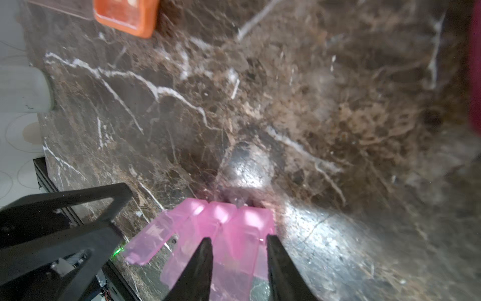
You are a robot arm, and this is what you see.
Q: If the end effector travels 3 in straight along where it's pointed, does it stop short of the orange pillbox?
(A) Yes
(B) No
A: A
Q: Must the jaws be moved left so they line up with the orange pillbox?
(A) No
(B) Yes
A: B
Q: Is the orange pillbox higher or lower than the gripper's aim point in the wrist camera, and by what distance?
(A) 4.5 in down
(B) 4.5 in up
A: B
